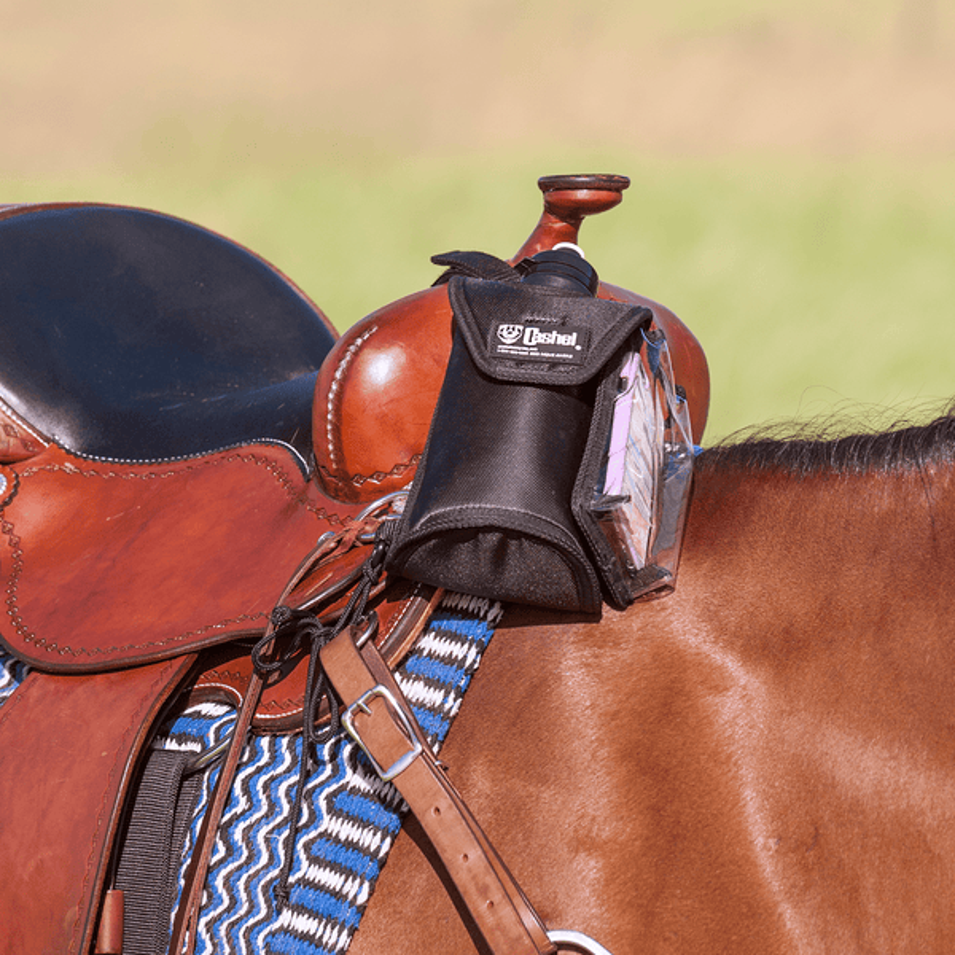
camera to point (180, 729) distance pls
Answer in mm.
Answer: 1040 millimeters.
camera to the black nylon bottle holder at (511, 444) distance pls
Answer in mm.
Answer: 904 millimeters.
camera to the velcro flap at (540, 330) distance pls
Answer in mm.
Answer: 922 millimeters.
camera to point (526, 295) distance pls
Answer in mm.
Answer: 946 millimeters.
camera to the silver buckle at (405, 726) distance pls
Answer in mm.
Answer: 923 millimeters.
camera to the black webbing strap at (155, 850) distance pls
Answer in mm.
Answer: 988 millimeters.
